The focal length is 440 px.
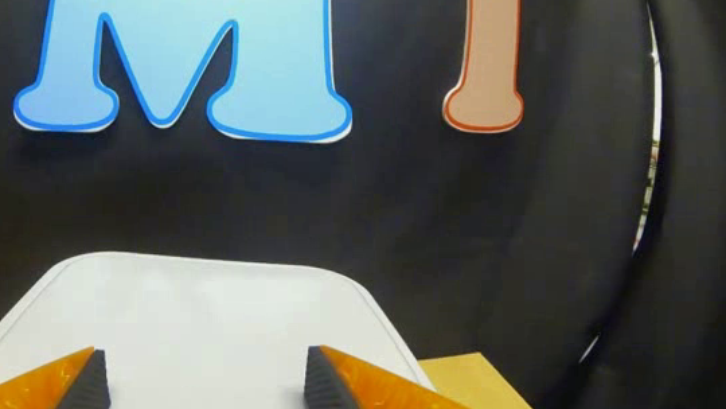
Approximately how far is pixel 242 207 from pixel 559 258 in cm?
48.9

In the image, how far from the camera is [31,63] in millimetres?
313

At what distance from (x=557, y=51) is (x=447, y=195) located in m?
0.294

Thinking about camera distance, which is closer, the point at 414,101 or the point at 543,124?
the point at 414,101

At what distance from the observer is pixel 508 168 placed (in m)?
0.570

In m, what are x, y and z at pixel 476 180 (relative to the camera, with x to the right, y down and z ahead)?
(0.153, -0.032, 0.554)

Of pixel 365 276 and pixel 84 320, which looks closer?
pixel 84 320

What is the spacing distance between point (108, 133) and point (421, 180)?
0.361 meters

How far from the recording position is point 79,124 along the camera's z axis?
13.58 inches

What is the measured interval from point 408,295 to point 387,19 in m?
0.392

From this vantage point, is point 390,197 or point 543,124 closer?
point 390,197

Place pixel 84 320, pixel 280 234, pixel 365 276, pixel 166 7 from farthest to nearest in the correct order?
pixel 365 276 → pixel 280 234 → pixel 166 7 → pixel 84 320

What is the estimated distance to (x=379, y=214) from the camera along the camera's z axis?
514 millimetres

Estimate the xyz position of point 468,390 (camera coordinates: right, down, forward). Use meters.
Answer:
(0.183, 0.308, 0.579)

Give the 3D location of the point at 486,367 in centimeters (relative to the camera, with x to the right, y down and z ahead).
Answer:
(22.4, 29.5, 64.0)

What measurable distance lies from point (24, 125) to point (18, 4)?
0.156m

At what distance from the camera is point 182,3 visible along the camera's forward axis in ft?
1.138

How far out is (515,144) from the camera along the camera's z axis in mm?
561

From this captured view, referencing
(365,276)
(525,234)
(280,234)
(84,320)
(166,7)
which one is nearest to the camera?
(84,320)

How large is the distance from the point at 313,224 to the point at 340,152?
0.312ft

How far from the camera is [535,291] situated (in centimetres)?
63.7

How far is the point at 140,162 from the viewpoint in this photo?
1.260 feet

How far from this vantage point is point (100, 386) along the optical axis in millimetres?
115
